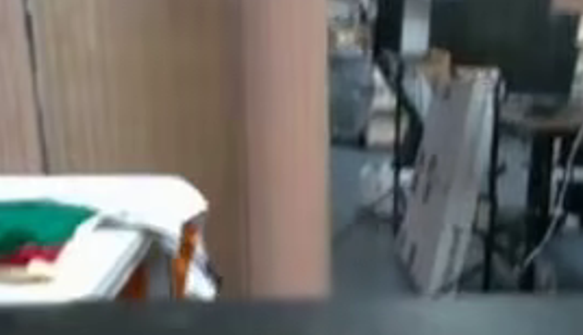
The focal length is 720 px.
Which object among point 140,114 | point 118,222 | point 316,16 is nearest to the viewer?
point 118,222

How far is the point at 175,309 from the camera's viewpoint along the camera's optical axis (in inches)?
26.61

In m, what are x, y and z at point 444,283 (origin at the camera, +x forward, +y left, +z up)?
(2.715, -0.602, -0.453)

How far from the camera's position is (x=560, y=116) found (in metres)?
2.383

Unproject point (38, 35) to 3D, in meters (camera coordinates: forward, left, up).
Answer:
(1.763, 0.566, 0.292)

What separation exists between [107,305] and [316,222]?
0.967m

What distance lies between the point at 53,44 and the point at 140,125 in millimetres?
269

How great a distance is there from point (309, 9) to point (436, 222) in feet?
4.834

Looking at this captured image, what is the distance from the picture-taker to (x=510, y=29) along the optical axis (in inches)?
88.47

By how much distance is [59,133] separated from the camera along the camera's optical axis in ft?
5.966

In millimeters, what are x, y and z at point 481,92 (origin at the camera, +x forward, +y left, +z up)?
(2497, -676, 265)

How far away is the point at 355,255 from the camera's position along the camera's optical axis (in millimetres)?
3416

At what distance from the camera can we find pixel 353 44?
5.908 meters

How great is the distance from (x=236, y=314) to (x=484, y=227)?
2051 millimetres

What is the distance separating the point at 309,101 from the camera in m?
1.584

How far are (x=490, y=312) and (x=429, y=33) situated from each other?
8.840 ft

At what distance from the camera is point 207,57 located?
195.7 cm

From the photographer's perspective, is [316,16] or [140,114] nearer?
[316,16]

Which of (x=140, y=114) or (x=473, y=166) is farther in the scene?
(x=473, y=166)

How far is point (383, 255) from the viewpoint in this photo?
11.170 ft

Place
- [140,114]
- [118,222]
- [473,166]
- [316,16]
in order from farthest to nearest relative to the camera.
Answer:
[473,166], [140,114], [316,16], [118,222]

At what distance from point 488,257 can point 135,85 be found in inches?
50.04
